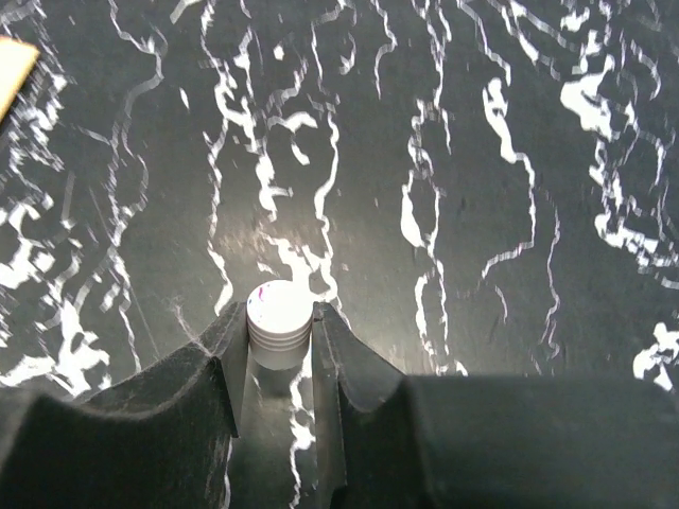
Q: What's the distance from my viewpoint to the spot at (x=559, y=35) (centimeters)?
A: 28.6 cm.
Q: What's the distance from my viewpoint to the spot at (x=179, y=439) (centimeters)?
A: 6.4 cm.
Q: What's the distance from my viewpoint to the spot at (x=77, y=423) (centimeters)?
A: 3.9 cm.
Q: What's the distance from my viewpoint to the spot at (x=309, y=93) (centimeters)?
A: 24.8 cm.
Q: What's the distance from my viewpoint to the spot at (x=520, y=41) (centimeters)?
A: 28.1 cm.
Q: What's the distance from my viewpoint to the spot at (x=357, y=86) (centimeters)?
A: 25.3 cm.
